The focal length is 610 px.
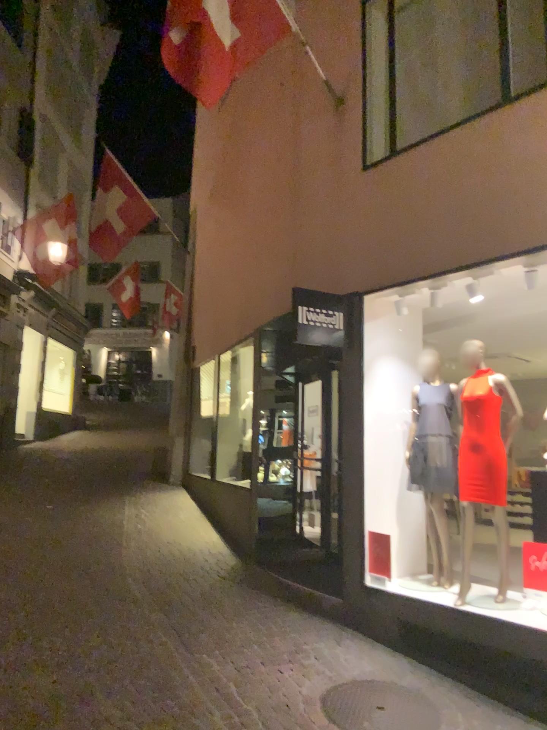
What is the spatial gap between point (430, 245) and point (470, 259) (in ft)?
1.26

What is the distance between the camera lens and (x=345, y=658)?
418cm

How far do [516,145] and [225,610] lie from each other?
4090 mm

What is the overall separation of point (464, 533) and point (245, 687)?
6.08 ft

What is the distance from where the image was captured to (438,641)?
4.19 metres

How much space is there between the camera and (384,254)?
16.4 feet

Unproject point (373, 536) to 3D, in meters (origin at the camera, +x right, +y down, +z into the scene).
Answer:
(0.81, 1.43, 4.86)

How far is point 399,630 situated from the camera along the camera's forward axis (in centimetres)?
443

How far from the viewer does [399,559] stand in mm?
4902

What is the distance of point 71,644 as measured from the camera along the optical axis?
13.1 feet

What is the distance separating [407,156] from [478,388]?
6.36 ft

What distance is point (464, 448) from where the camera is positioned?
4.43 meters

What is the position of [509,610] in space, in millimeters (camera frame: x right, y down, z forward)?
(1546, 1646, 3938)

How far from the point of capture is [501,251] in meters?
4.16

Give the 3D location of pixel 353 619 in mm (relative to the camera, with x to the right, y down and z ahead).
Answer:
(642, 2076, 4805)

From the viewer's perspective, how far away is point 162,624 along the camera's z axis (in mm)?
4488
